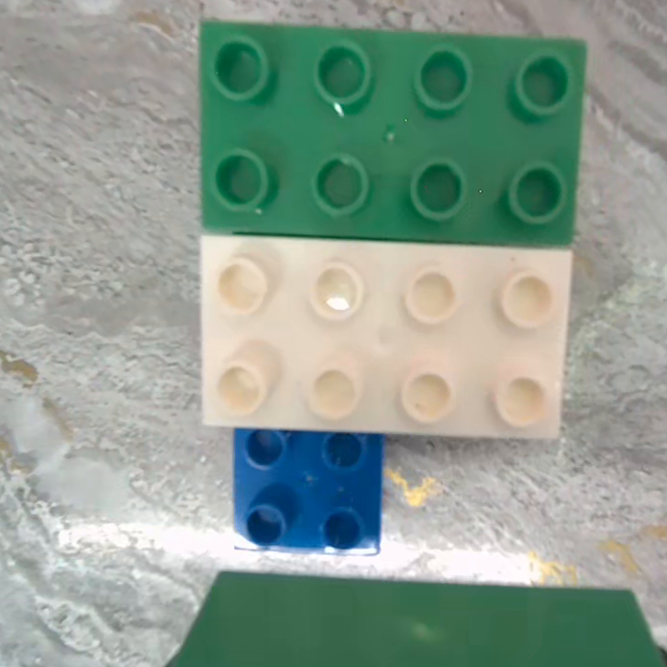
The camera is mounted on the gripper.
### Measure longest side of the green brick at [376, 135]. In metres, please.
Roughly 0.062 metres at its longest.

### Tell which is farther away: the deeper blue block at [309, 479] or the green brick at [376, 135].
That's the deeper blue block.

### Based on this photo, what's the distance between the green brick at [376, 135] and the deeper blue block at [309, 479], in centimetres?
About 6.7 centimetres.

